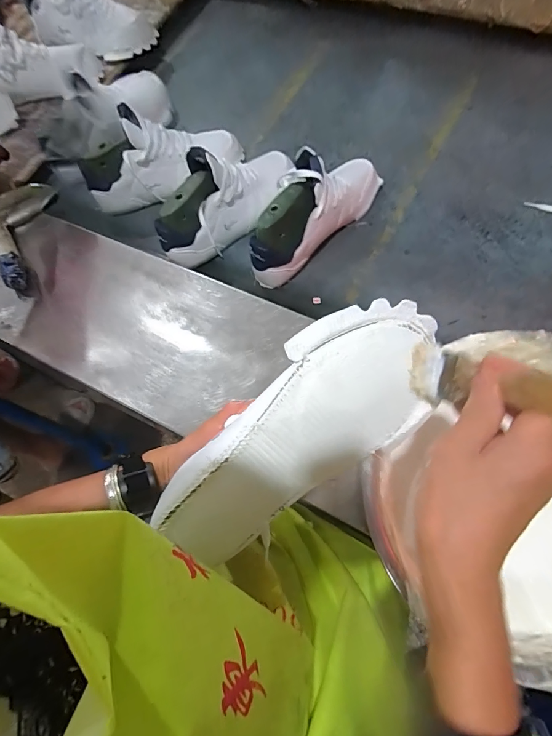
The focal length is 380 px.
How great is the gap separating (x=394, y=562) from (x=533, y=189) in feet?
2.185

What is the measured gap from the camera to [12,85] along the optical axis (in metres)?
0.840

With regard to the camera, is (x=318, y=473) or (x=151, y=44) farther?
(x=151, y=44)

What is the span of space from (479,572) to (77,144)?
0.883 metres

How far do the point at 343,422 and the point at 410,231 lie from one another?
1.603ft

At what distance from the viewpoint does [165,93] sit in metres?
0.881

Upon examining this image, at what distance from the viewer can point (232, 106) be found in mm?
910

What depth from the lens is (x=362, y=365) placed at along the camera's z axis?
28.2 cm

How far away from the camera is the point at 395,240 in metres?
0.651

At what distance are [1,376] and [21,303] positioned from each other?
39.89 inches

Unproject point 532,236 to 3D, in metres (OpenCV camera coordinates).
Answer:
(0.417, -0.202, 0.617)

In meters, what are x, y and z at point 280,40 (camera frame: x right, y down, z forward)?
(0.016, -0.701, 0.932)

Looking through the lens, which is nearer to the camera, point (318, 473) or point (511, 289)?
point (318, 473)

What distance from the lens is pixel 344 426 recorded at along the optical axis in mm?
285

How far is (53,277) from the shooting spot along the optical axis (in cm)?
70.0

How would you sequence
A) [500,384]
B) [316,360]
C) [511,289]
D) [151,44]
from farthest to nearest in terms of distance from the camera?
[151,44] → [511,289] → [316,360] → [500,384]

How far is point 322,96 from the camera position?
840 millimetres

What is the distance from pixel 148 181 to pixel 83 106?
18.2 cm

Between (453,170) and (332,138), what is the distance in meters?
0.235

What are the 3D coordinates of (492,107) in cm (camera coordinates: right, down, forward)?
(39.5, -45.8, 72.8)

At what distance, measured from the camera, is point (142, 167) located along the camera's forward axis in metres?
0.725

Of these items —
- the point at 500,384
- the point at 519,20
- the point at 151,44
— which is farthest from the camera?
the point at 151,44

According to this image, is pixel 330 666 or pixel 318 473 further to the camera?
pixel 330 666
